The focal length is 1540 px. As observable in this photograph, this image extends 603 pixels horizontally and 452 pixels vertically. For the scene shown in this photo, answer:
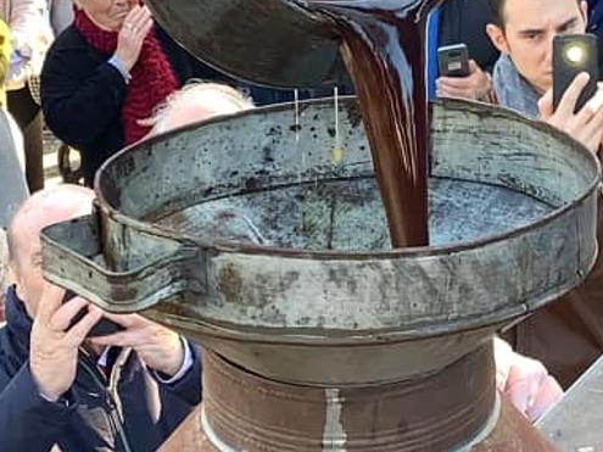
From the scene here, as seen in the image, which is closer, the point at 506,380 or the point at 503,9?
the point at 506,380

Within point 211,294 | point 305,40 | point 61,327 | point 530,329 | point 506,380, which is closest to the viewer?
point 211,294

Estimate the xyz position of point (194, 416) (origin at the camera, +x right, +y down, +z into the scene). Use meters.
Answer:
(-0.13, 0.23, 1.93)

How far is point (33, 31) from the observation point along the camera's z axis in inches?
255

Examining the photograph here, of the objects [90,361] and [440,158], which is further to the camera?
[90,361]

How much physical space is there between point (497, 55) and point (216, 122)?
2988 mm

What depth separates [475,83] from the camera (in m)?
4.35

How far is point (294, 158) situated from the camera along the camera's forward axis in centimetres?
211

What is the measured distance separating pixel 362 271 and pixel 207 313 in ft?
0.58

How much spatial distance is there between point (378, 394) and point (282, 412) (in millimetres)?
112

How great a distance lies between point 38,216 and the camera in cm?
309

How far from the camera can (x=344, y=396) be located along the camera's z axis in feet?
5.57

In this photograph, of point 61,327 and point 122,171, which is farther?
point 61,327

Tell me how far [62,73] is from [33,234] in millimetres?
2420

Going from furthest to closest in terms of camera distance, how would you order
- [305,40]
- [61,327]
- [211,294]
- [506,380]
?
[506,380]
[61,327]
[305,40]
[211,294]

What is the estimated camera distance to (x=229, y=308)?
1.58m

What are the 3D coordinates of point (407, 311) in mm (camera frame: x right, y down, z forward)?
(106, 85, 1542)

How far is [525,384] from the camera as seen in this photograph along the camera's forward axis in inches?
130

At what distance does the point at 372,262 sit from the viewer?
1.52 meters

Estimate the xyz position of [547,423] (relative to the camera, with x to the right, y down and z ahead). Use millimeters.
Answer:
(522, 420, 3252)

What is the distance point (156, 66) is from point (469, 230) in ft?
11.4

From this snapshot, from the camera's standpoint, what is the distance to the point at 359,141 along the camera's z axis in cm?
212

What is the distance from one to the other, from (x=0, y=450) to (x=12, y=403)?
88 millimetres
